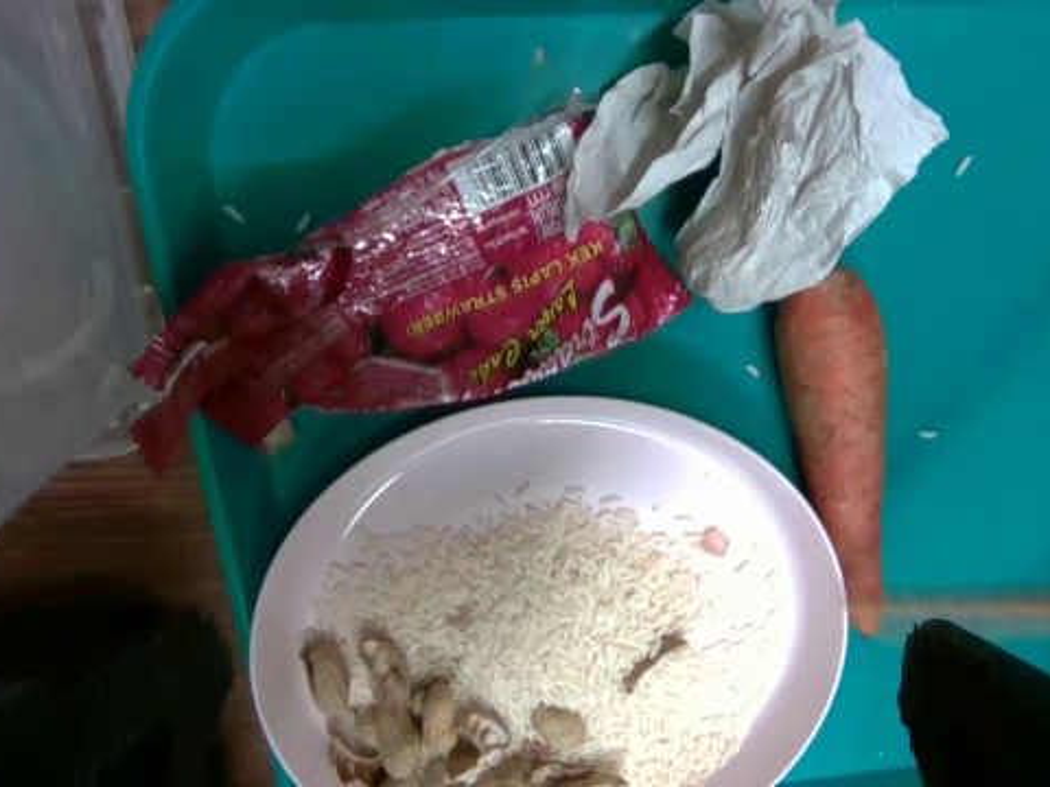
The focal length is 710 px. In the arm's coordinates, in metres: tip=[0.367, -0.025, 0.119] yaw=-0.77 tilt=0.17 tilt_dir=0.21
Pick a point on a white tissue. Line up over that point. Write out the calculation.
White tissue: at (790, 99)
Where the gripper would land: (527, 407)
Gap right in the picture ≈ 0.051 m
Gap up in the picture ≈ 0.074 m
Picture right, in the arm's axes = (cos(yaw), sin(yaw)) = (cos(-0.77), sin(-0.77)) = (0.718, -0.696)
Picture up, in the arm's axes = (-sin(yaw), cos(yaw)) = (0.696, 0.718)
Move = gap right × picture right + gap up × picture up = 0.051 × (0.718, -0.696) + 0.074 × (0.696, 0.718) = (0.088, 0.018) m
New position = tip + move = (0.367, -0.025) + (0.088, 0.018) = (0.455, -0.007) m
Distance to move = √(0.088² + 0.018²) = 0.090 m
Lined up to begin with (within 0.02 m)? 0.090 ≥ 0.02, so no
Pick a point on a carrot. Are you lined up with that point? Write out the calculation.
Carrot: at (830, 318)
Where the gripper would land: (527, 407)
Gap right in the picture ≈ 0.080 m
Gap up in the picture ≈ 0.024 m
Picture right, in the arm's axes = (cos(yaw), sin(yaw)) = (cos(-0.77), sin(-0.77)) = (0.718, -0.696)
Picture up, in the arm's axes = (-sin(yaw), cos(yaw)) = (0.696, 0.718)
Move = gap right × picture right + gap up × picture up = 0.080 × (0.718, -0.696) + 0.024 × (0.696, 0.718) = (0.074, -0.038) m
New position = tip + move = (0.367, -0.025) + (0.074, -0.038) = (0.441, -0.063) m
Distance to move = √(0.074² + (-0.038)²) = 0.083 m
Lined up (within 0.02 m)? 0.083 ≥ 0.02, so no
